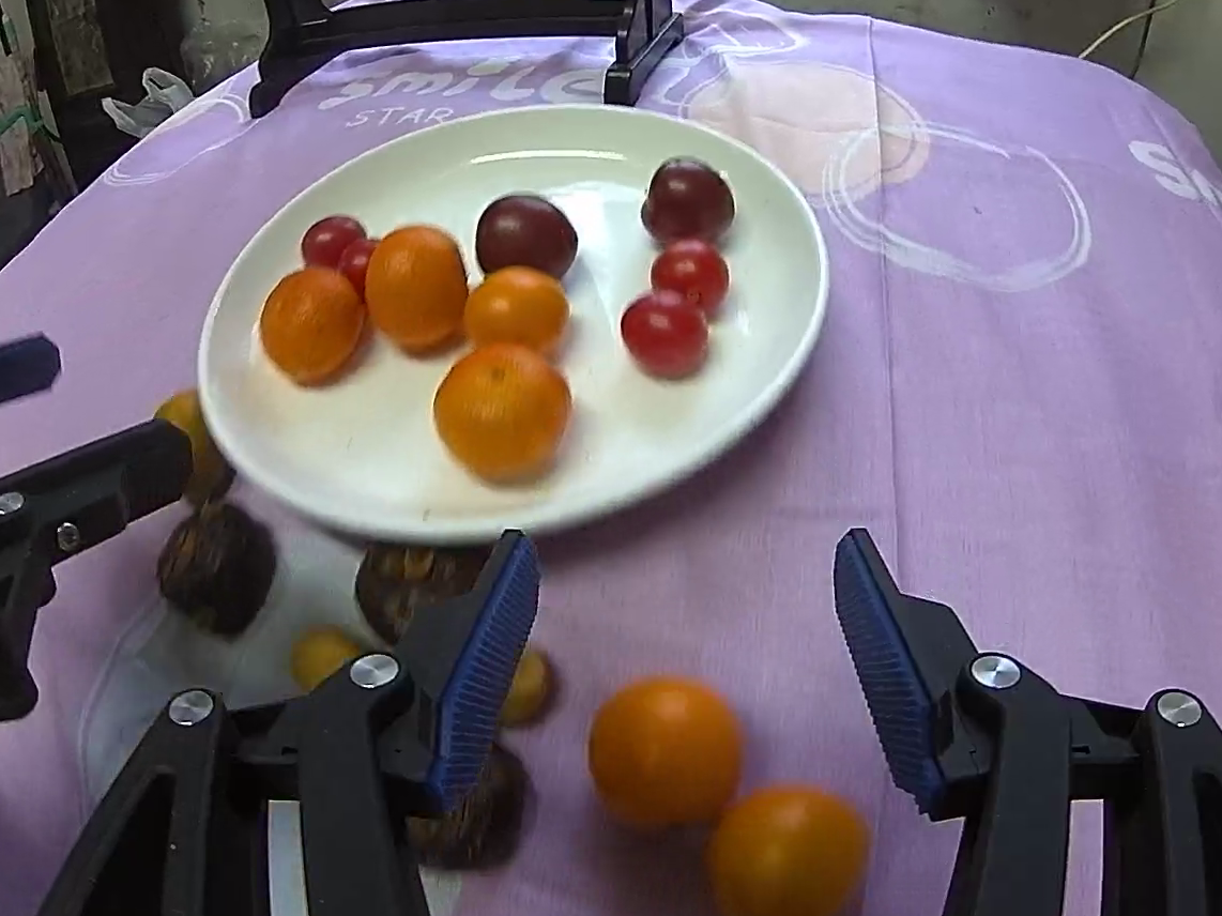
If the camera were level and pointing due north, would the white plate @ (349, 452) be toward the west or east?
west
Is more or less of the purple cloth @ (1086, 417) found on the photo's right half than on its left half?
more
Would the white plate @ (349, 452) appear on the left or right if this photo were shown mirrored?
right
